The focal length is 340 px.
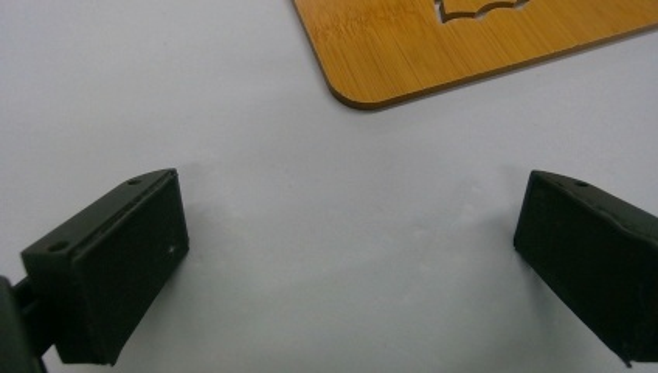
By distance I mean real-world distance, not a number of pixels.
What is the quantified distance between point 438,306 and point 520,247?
2.8 centimetres

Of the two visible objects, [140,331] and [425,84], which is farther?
[425,84]

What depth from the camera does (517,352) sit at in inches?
3.36

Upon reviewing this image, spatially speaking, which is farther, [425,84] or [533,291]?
[425,84]

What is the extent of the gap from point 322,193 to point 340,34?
0.193 feet

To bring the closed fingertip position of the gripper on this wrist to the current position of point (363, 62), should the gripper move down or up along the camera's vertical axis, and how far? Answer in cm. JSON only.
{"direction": "up", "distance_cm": 4.9}

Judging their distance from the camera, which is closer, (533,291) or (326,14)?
(533,291)

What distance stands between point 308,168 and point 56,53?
104mm

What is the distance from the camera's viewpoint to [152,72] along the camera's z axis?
11.8cm

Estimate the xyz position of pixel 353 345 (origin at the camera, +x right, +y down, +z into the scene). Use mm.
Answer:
(7, 41, 86)

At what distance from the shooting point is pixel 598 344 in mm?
78

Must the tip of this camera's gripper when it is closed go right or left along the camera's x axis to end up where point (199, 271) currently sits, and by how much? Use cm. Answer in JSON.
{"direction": "left", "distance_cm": 4.6}

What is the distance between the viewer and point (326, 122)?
11.1cm

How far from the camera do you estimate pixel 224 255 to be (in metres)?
0.095

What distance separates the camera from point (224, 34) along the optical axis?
4.88 inches

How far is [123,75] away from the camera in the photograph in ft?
0.386

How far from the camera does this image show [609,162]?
0.105 meters

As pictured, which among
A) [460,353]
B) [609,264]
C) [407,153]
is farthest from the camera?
[407,153]

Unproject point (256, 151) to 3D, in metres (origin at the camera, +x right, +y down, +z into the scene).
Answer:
(-0.022, -0.011, 0.107)

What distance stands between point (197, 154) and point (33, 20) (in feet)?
0.304

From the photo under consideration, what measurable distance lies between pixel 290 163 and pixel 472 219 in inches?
2.24

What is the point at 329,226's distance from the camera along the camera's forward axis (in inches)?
3.85

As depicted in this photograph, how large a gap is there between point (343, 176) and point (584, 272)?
0.063 metres

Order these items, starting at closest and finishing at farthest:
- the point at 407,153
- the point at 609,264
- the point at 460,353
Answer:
the point at 609,264
the point at 460,353
the point at 407,153

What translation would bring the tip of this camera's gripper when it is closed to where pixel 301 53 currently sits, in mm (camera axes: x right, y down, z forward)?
(-20, -54, 8)

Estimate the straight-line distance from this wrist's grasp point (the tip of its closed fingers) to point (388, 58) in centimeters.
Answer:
5.2

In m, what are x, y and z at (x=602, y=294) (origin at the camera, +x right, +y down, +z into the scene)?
(0.052, 0.021, 0.063)
